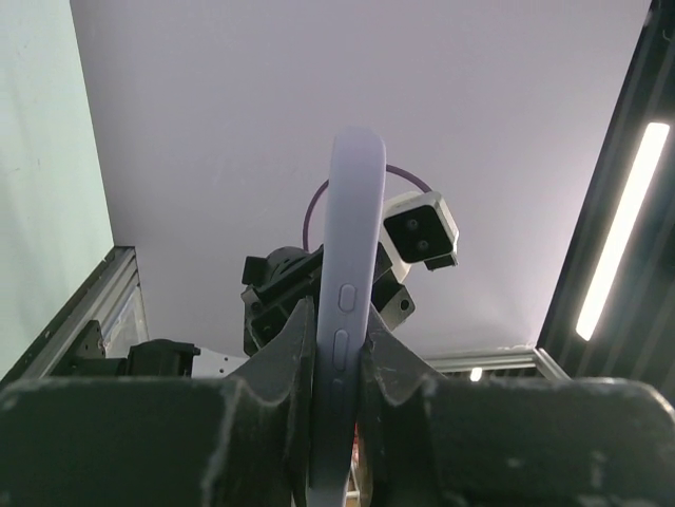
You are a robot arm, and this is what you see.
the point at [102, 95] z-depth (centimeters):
64
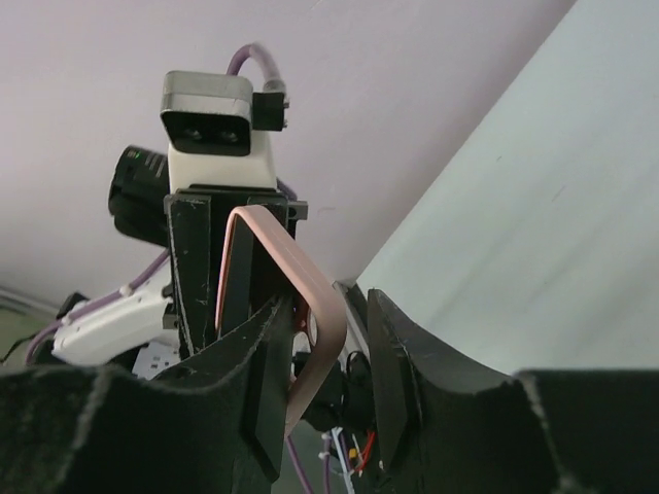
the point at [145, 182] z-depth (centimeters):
29
